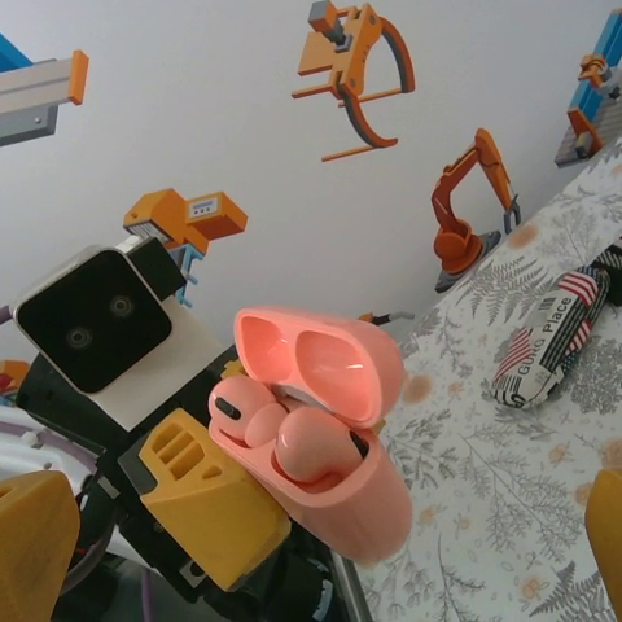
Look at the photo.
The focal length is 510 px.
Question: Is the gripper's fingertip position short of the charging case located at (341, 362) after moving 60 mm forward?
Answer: No

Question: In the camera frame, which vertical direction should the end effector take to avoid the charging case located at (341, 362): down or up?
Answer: Down

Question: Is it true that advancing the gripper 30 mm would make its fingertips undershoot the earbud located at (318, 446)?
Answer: No

